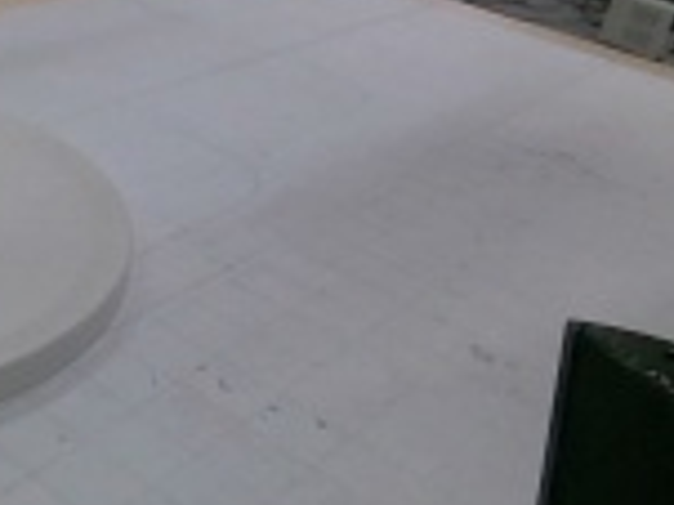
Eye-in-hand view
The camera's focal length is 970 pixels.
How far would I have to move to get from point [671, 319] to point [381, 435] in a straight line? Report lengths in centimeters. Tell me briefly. approx 15cm
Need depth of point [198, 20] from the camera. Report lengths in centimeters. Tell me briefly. Somewhere near 61cm.
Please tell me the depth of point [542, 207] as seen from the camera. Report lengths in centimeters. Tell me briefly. 46cm or so.
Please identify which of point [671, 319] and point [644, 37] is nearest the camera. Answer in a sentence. It looks like point [671, 319] is nearer.
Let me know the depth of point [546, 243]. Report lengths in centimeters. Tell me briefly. Close to 43cm.
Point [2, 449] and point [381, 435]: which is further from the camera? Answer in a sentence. Point [381, 435] is further.
